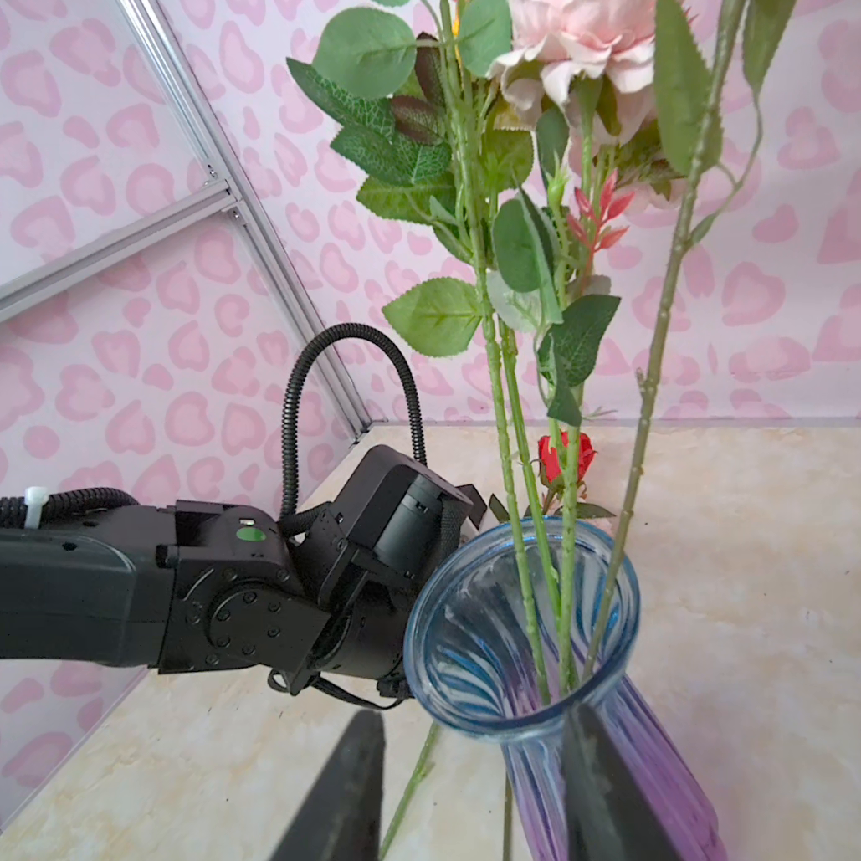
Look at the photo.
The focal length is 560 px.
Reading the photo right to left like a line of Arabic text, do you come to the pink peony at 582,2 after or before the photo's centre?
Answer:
before
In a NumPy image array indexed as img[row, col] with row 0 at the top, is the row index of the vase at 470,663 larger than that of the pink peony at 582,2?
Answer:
yes
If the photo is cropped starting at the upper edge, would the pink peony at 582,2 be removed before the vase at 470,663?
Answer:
yes
